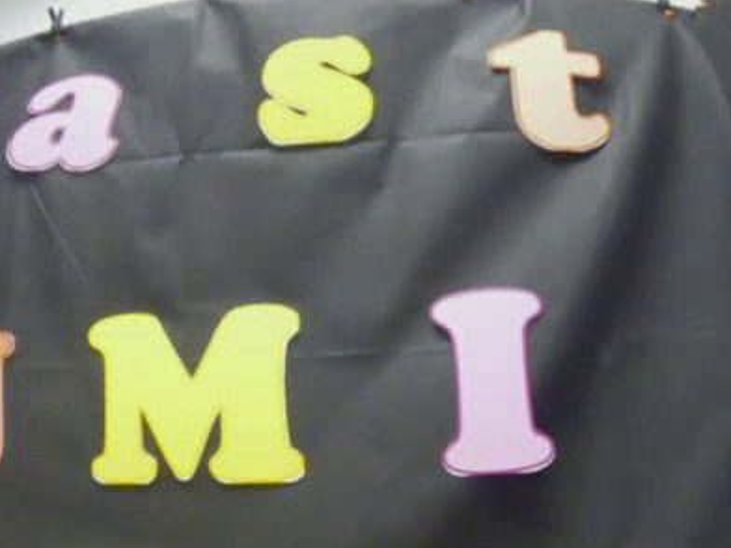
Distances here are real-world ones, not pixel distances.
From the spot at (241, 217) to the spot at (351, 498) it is 53.6 cm.
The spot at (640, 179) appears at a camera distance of 96.1 cm.
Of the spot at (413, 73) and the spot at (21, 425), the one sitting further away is the spot at (413, 73).
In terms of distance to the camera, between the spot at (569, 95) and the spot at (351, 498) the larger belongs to the spot at (569, 95).
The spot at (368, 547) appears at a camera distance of 82.4 cm.
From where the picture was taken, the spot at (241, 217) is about 99.4 cm away.
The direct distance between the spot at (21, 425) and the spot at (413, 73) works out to 95.4 cm.
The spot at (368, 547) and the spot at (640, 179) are 80.7 cm apart.
